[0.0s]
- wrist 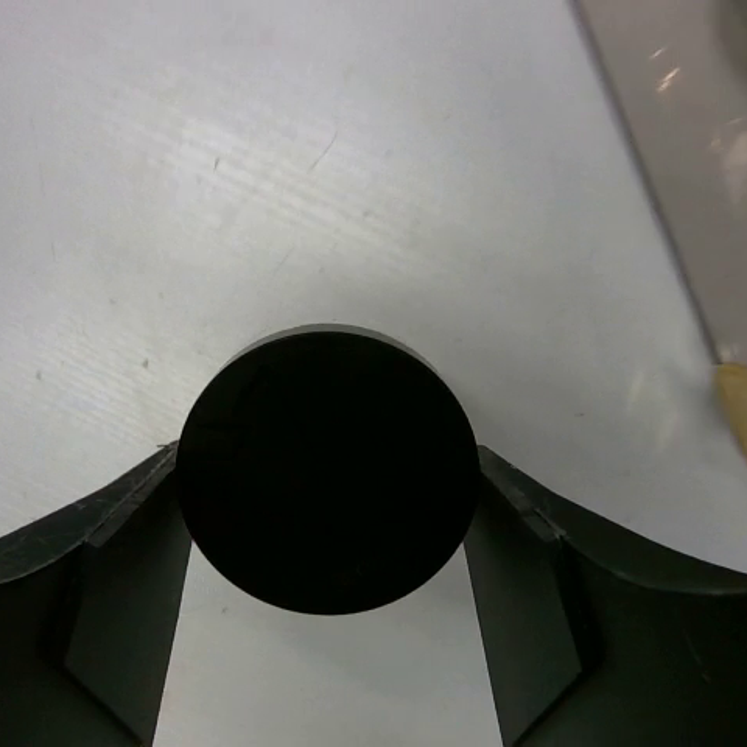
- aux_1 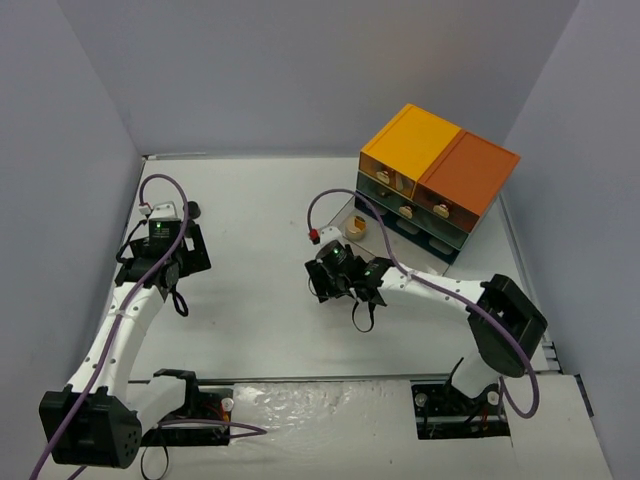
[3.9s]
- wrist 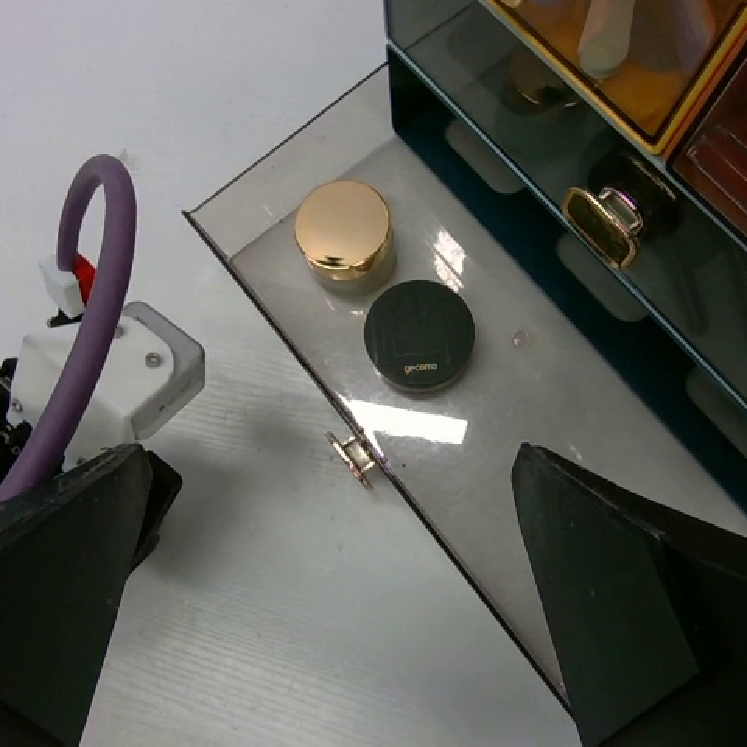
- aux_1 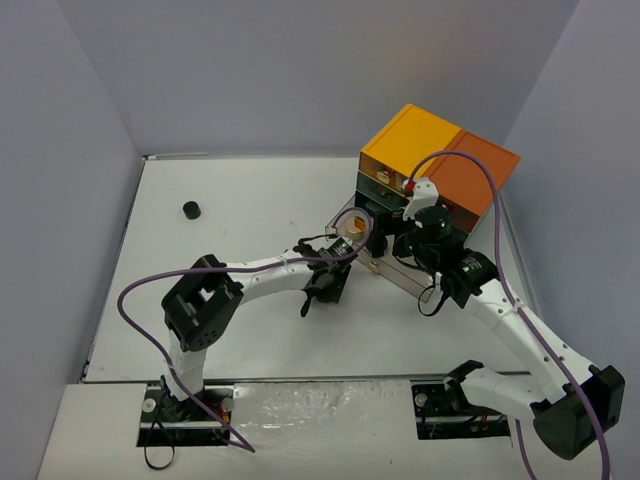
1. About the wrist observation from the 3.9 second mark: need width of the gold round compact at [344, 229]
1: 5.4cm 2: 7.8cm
1
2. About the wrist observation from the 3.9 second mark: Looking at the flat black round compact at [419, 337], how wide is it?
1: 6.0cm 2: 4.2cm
1
